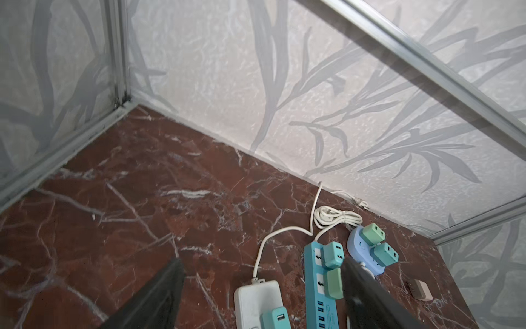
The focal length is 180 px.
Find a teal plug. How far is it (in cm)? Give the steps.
Pixel: (384, 254)
Opposite edges: (377, 262), (391, 247)
Size in pixels = sqrt((391 - 377)^2 + (262 - 247)^2) = 21 px
Actual size ≈ 5.0 cm
Depth = focal length * actual size / size in pixels = 180 * 5.0 / 21 = 42.9 cm
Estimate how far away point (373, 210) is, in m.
0.669
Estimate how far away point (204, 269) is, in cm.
32.8
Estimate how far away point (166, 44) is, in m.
0.438
